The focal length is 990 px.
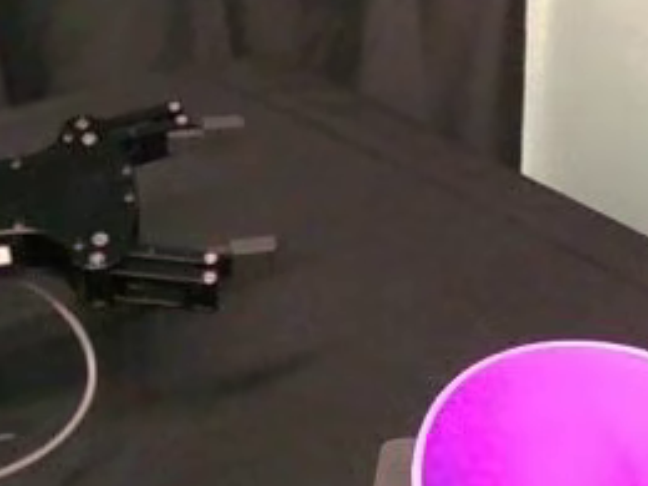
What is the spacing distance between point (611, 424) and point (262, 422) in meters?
0.323

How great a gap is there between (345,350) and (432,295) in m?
0.066

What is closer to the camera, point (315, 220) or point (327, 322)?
point (327, 322)

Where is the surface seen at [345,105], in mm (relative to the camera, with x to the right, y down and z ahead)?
(18, -112, 807)

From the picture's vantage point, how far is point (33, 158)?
43.5 cm

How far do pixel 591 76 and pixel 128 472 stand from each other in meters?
0.695

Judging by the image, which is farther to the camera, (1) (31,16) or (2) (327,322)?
(1) (31,16)

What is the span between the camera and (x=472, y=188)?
65.8 cm

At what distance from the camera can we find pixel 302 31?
95.0 cm

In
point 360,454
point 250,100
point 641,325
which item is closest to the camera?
point 360,454

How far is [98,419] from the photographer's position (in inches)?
19.14

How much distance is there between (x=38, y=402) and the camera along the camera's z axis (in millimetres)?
500

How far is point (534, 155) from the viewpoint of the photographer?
1.106m

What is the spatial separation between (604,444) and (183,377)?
36.5 cm

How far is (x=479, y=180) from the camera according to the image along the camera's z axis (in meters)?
0.668

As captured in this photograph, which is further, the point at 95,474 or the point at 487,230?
the point at 487,230

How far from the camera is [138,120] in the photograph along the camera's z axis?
460mm

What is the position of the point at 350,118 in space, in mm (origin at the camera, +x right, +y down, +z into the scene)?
(22, -99, 785)

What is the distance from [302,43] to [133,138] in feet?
1.728

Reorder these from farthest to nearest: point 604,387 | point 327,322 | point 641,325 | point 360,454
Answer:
point 327,322 > point 641,325 > point 360,454 > point 604,387

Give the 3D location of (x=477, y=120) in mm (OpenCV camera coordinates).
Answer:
(161, -129, 1022)

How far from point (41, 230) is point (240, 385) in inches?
5.35

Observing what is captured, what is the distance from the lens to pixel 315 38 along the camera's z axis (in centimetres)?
95.9
